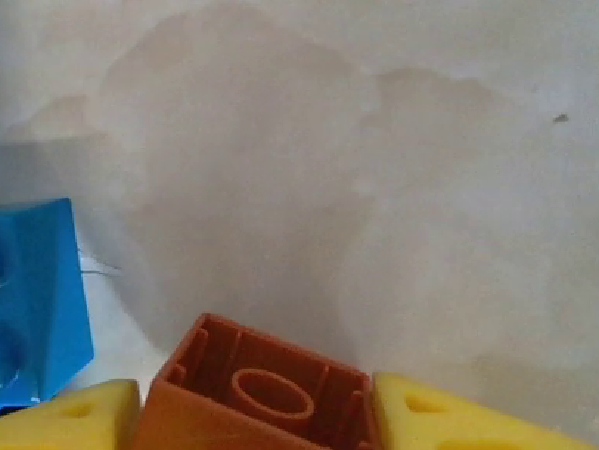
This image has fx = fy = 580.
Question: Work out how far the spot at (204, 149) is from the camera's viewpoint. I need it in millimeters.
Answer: 100 mm

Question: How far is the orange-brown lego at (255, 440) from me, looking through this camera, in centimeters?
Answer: 7.7 cm

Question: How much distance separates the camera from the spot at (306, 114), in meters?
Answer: 0.097 m

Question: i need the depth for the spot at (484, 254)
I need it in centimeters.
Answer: 9.8 cm

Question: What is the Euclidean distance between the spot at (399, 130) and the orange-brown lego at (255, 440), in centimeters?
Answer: 5.2 cm

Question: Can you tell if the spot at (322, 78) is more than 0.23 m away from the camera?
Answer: No

